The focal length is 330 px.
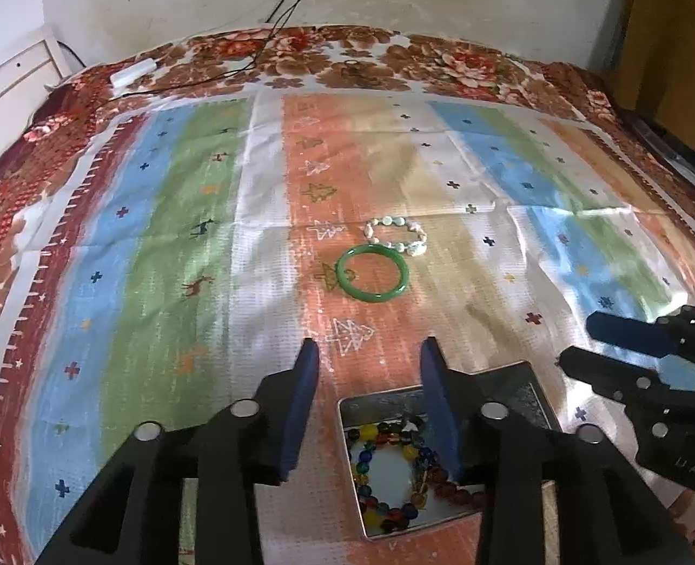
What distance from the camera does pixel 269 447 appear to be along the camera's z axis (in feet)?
0.238

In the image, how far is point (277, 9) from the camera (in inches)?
28.22

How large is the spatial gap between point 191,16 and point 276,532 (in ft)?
3.793

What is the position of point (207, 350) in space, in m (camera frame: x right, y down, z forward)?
(-0.120, 0.058, 0.262)

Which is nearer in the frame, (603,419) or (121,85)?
(603,419)

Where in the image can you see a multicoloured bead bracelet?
(379, 473)

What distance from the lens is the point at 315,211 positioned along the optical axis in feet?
1.267

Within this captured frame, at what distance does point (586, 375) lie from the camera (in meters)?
0.122

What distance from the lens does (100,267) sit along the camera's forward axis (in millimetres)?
305

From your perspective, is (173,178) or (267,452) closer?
(267,452)

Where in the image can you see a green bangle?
(372, 271)

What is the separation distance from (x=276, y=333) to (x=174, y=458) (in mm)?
216

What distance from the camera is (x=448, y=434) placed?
0.077 m

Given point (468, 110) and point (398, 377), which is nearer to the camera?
point (398, 377)

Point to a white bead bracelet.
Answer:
(397, 234)

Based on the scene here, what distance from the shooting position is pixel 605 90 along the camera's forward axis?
2.571 ft

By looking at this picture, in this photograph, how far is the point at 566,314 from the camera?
0.996 ft

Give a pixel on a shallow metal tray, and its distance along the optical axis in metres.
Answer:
(520, 379), 0.203 metres

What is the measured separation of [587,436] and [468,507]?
0.187 m

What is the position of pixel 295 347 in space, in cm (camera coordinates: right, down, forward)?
(-4.4, 5.4, 27.4)

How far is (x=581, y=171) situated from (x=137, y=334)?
790mm

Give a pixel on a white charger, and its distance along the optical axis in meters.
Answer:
[132,70], 0.648 meters
